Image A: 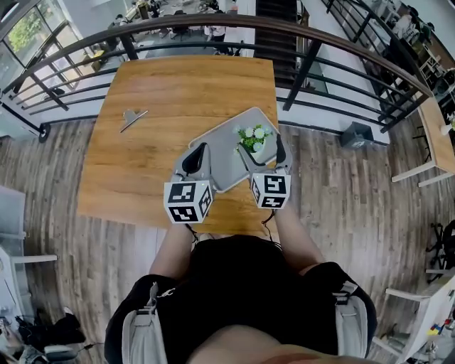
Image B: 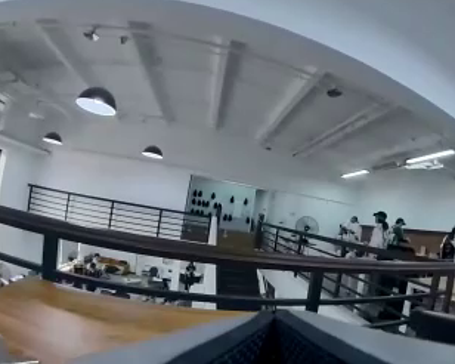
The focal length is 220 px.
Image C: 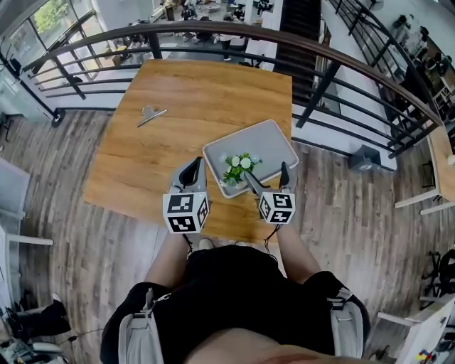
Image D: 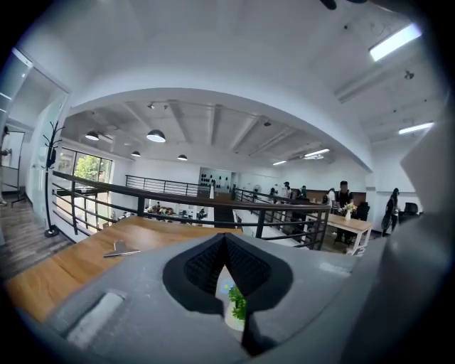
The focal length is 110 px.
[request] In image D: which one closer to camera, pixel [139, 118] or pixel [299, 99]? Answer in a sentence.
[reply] Comparing how far pixel [139, 118] and pixel [299, 99] are from the camera, the nearer is pixel [299, 99].
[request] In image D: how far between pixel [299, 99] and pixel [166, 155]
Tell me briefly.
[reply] Between pixel [299, 99] and pixel [166, 155], the distance is 7.65 m.
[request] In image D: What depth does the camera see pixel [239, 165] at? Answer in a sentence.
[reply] The distance from the camera to pixel [239, 165] comes out to 7.81 m.
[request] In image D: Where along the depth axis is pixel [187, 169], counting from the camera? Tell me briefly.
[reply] Along the camera's viewing axis, pixel [187, 169] is 7.40 m out.
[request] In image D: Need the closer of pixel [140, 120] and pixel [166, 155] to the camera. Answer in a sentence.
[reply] Checking pixel [140, 120] against pixel [166, 155], the one with less depth is pixel [140, 120].
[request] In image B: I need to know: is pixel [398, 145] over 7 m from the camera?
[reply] no
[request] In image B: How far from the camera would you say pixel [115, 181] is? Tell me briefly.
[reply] Looking through the camera, pixel [115, 181] is about 7.38 m away.
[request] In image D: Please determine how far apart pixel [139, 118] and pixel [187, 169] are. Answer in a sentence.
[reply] The direct distance between pixel [139, 118] and pixel [187, 169] works out to 4.46 m.
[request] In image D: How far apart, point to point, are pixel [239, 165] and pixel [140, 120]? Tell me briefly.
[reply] The distance of pixel [239, 165] from pixel [140, 120] is about 6.54 m.
